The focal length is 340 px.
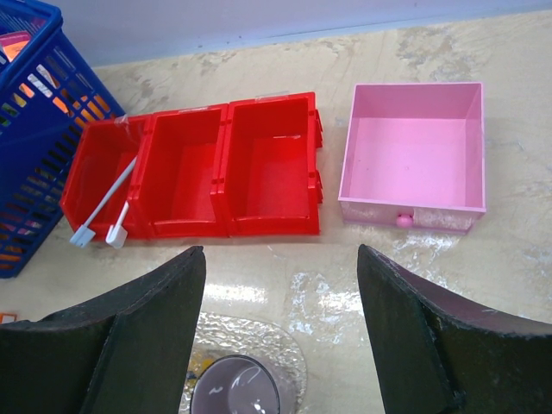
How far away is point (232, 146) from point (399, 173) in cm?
22.4

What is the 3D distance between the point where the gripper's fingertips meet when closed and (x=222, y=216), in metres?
0.294

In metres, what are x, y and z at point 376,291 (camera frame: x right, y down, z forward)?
(0.032, 0.027, 0.117)

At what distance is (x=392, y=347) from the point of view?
0.326ft

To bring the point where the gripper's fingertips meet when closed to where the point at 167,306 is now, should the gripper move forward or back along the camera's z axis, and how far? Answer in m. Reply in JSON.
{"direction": "back", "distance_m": 0.049}

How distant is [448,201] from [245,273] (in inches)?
10.83

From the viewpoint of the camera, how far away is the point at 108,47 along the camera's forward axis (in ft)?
2.313

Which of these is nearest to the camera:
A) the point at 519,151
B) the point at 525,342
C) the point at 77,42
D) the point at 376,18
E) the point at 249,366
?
the point at 525,342

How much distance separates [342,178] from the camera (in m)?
0.392

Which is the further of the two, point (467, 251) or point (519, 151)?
point (519, 151)

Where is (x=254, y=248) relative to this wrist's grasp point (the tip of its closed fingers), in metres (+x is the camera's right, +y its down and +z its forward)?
(-0.038, 0.032, 0.314)

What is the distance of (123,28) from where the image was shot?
0.660 metres

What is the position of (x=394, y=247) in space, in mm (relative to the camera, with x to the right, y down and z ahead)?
(138, 44, 418)

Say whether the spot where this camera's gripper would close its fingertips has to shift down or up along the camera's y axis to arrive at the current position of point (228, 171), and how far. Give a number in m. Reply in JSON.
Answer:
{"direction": "up", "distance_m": 0.070}

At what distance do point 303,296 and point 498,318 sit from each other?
363 mm

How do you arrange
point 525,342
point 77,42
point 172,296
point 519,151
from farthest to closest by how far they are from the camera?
point 77,42 > point 519,151 > point 172,296 > point 525,342

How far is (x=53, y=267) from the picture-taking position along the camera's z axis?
532mm

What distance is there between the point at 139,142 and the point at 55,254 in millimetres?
225

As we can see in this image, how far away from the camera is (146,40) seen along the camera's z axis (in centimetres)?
67.7

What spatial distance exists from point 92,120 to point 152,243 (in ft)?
0.733

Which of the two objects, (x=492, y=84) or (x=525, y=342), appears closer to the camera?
(x=525, y=342)

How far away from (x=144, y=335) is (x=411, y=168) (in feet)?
1.398

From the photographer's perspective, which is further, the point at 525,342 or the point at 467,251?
the point at 467,251

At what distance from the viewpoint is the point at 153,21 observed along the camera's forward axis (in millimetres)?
638

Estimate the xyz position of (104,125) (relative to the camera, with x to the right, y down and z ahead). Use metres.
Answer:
(-0.273, -0.133, 0.516)

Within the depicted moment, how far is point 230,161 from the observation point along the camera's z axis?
17.26 inches

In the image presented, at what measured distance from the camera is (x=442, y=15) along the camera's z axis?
548 millimetres
